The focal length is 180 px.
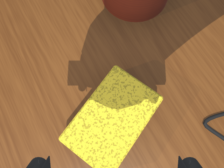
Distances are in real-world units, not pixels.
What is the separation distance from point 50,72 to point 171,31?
17.1cm

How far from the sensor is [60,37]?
239mm

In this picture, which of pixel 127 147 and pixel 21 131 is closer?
pixel 127 147

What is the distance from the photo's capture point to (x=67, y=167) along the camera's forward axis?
7.74 inches

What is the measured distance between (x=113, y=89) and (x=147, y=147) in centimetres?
7.9

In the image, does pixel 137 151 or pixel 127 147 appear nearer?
pixel 127 147

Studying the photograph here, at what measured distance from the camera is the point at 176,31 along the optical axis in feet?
0.79

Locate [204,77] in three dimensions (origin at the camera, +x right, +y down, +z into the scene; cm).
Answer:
(11.7, -0.8, 22.4)

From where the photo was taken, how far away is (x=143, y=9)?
22.1 centimetres

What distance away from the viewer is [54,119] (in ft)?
0.69

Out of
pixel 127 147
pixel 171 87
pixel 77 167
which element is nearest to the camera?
pixel 127 147

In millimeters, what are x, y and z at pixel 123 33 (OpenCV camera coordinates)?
(16, -69, 241)

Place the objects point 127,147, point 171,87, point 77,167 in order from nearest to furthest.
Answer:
point 127,147
point 77,167
point 171,87

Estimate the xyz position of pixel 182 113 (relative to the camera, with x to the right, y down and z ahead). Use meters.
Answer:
(0.085, 0.035, 0.213)

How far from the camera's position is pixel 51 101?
0.708 feet

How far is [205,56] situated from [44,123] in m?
0.22

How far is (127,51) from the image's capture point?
23.4 cm

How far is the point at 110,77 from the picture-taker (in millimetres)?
192

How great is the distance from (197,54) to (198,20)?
0.05m

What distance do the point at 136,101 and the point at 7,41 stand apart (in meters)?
0.19

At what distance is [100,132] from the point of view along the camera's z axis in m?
0.18

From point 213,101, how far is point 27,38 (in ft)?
0.83

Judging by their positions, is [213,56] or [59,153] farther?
[213,56]
